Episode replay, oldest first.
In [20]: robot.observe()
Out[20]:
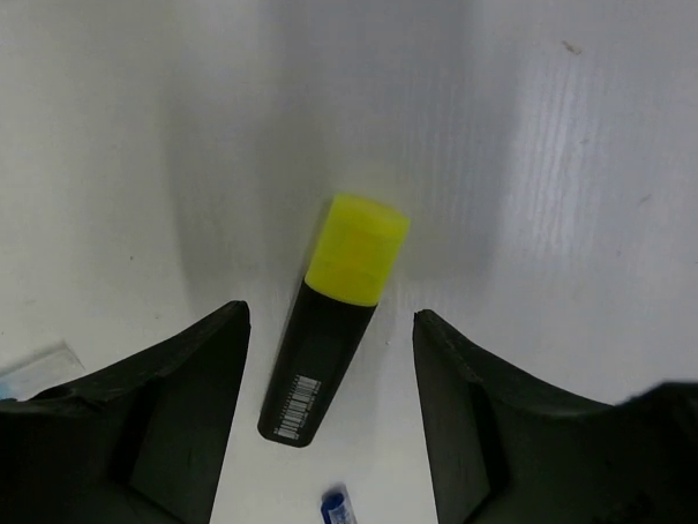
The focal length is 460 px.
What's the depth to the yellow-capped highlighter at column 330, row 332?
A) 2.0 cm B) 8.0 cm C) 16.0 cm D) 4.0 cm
C)
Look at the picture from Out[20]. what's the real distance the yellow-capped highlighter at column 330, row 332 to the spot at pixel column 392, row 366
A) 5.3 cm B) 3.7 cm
B)
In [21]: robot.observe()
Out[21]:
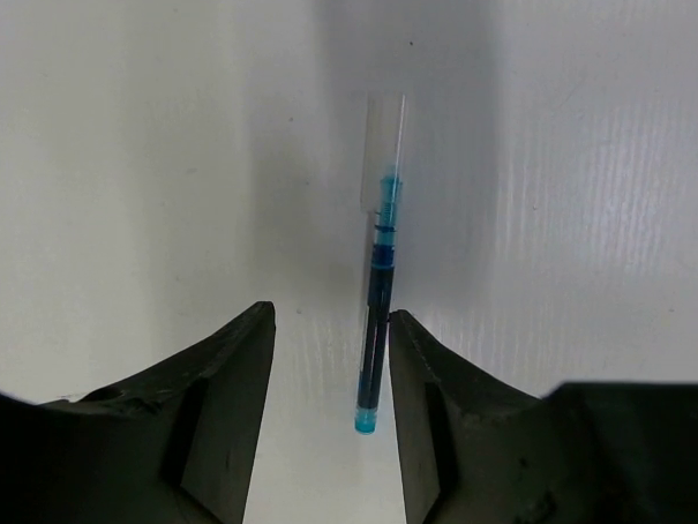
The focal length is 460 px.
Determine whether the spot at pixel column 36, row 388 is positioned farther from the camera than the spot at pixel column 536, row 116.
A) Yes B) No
A)
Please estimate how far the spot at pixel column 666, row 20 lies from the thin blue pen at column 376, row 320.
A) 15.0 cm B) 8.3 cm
A)
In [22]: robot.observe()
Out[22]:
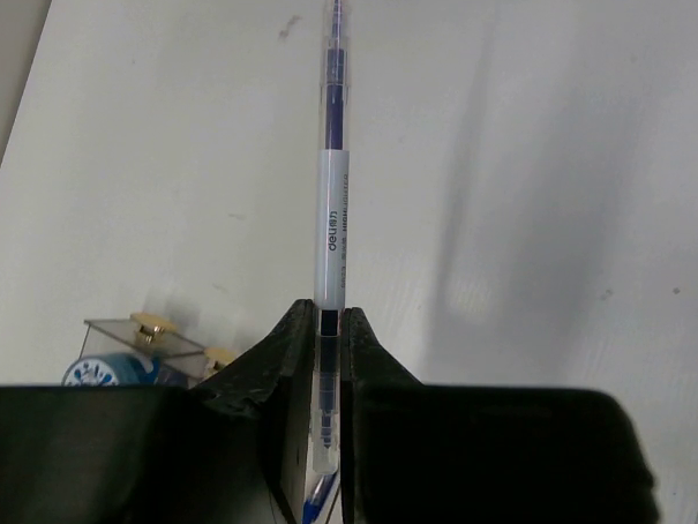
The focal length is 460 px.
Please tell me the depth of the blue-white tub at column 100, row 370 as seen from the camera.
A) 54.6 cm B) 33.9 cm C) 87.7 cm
B)
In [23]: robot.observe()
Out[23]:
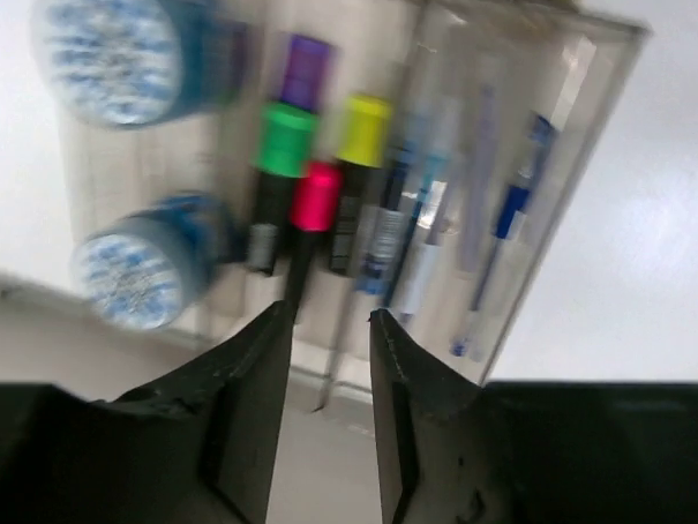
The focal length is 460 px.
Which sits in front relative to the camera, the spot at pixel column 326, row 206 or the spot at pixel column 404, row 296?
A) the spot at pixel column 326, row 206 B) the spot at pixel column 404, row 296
A)
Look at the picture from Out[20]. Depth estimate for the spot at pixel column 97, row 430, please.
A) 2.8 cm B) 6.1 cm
B)
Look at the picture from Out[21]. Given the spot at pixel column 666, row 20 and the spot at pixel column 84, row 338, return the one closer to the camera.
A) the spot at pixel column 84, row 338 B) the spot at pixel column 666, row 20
B)
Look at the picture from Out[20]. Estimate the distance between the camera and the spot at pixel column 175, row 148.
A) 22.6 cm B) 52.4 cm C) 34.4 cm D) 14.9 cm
D)
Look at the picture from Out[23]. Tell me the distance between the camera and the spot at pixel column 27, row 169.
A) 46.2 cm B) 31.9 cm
B)
